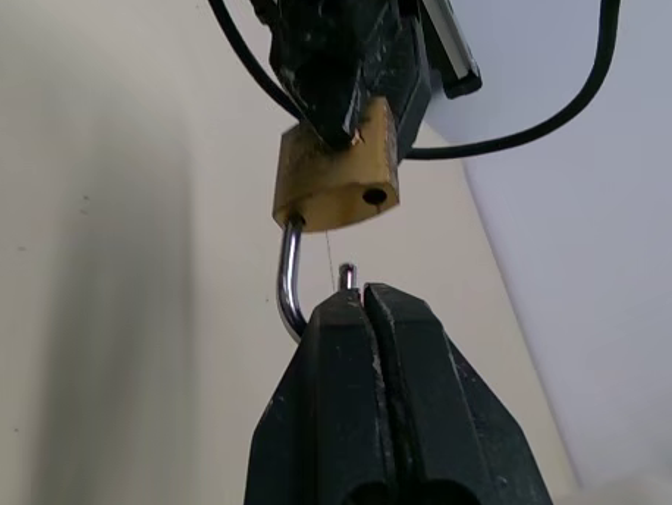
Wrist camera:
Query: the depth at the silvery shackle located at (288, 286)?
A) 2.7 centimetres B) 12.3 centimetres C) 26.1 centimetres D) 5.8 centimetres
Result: B
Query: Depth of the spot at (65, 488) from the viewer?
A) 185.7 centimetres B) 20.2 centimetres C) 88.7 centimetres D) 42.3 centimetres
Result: B
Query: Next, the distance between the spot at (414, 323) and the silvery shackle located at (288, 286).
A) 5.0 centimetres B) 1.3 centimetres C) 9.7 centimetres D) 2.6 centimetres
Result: A
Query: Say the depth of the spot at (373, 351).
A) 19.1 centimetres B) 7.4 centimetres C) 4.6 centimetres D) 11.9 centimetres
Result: B
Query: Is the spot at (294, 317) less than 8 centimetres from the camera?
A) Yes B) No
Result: B
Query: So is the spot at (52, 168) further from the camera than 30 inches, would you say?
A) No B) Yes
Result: A
